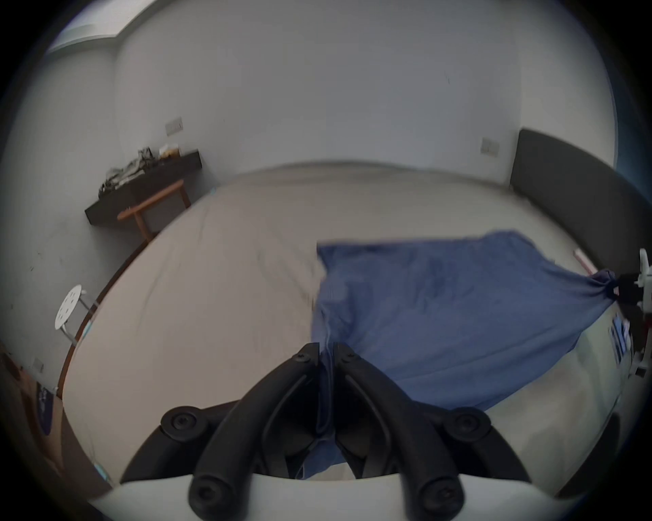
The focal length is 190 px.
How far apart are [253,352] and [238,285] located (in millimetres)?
152

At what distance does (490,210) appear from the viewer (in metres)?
0.587

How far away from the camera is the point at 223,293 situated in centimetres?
33.9

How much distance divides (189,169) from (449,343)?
1.487 m

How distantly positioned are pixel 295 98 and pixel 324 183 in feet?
1.981

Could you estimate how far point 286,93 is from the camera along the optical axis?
2.630ft

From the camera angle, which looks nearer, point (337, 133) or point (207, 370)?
point (207, 370)

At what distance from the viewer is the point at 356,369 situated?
77 millimetres

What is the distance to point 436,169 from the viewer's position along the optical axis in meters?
1.028

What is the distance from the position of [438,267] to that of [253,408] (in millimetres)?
360

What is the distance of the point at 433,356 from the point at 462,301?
0.119 meters

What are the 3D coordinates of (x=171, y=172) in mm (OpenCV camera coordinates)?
(-909, -526, 815)

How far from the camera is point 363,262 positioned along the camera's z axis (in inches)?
13.78

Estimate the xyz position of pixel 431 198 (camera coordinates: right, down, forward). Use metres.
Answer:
(0.406, -0.244, 0.650)

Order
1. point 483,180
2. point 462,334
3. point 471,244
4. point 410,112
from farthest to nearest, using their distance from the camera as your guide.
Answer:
point 483,180, point 410,112, point 471,244, point 462,334

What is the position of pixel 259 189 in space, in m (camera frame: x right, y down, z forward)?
(-0.299, -0.320, 0.791)

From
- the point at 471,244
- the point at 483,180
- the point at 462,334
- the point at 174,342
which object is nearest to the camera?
the point at 462,334

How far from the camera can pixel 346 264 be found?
35.6 centimetres

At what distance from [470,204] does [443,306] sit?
62.0 cm

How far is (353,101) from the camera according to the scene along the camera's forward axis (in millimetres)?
826

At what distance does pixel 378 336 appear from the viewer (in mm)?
231

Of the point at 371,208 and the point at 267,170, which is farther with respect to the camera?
the point at 267,170

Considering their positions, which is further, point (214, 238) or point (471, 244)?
point (214, 238)
